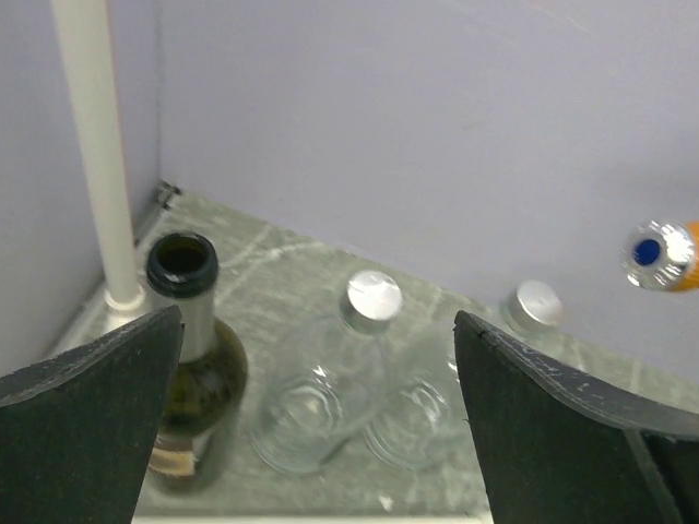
The point at (90, 373) is how far from the camera?
9.3 centimetres
In this picture, how far from the camera is the point at (359, 255)?
60.4 centimetres
Tell me by how much the point at (519, 197) is farther from the camera than the point at (21, 168).
17.9 centimetres
Would you say the point at (620, 359) sits under 30 centimetres away from the camera?
no
The point at (457, 168) or the point at (495, 287), which one's closer?
the point at (457, 168)
How long would a straight line from the point at (519, 197) to the point at (90, 373) be?
47.5 centimetres
